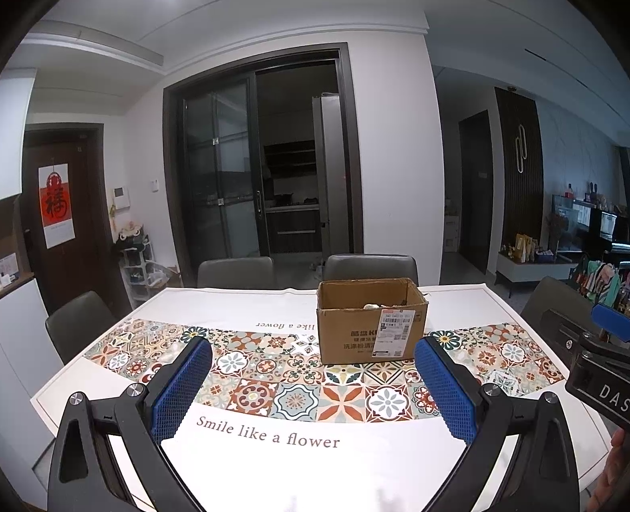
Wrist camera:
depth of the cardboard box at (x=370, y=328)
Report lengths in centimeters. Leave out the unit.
48.7
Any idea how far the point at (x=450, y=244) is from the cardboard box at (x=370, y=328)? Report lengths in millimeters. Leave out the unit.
3644
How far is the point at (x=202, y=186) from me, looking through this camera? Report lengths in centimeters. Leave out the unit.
184.0
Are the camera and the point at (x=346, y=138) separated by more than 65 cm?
Yes.
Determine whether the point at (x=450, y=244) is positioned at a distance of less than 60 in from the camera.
No.
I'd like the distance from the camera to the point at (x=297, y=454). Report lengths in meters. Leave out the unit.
0.308
